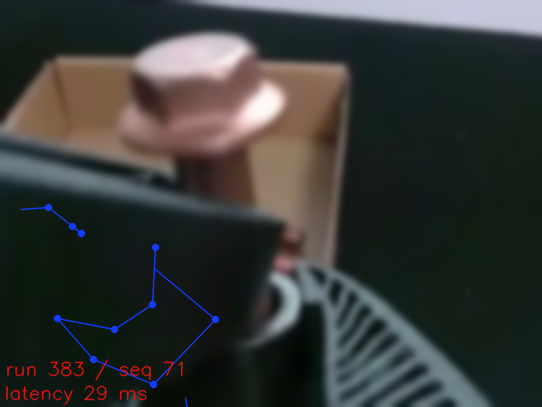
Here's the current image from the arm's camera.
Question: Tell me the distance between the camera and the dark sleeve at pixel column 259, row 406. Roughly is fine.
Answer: Depth: 5 in.

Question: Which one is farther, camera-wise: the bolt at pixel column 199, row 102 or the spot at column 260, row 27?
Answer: That's the spot at column 260, row 27.

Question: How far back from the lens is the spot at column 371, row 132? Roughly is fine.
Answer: 16 in from the camera.

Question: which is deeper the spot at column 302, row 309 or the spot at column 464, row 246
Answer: The spot at column 464, row 246 is further.

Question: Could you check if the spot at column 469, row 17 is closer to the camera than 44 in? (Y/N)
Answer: Y

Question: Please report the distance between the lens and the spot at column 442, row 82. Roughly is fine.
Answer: I'd estimate 17 in.

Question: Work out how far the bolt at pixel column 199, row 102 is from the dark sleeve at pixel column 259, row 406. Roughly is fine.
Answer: 2 in

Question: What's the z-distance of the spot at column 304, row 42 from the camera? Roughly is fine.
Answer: 18 in, roughly.

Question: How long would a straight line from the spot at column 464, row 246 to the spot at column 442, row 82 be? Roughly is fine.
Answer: Approximately 5 in.

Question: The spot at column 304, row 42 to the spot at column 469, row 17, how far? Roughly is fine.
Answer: It comes to 4 in.

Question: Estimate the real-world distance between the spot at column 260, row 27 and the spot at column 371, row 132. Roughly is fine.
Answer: roughly 5 in

